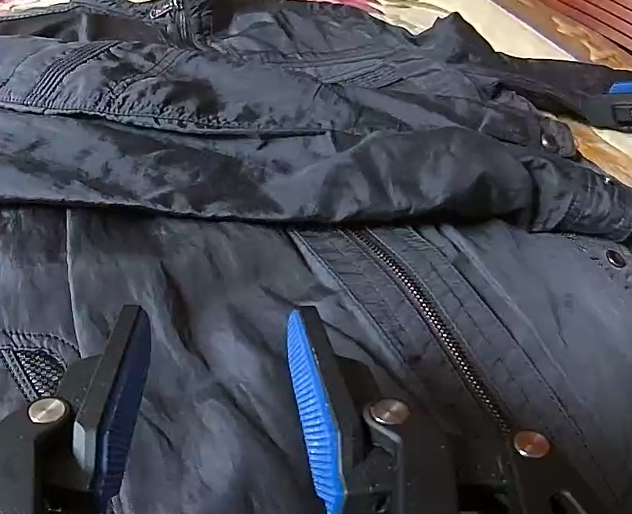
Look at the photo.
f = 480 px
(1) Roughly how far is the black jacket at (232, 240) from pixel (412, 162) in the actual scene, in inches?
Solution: 3.8
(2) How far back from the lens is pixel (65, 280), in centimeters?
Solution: 16.2
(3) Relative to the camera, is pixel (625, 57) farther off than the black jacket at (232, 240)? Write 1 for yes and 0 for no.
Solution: 1
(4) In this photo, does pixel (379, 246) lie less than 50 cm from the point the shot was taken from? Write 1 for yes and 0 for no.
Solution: 1
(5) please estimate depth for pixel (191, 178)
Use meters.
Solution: 0.211
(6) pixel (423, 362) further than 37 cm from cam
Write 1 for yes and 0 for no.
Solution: 0
